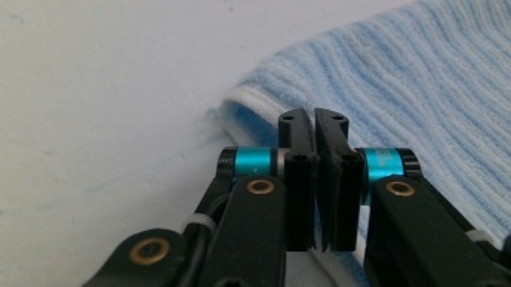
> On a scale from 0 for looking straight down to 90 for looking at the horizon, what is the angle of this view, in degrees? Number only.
33
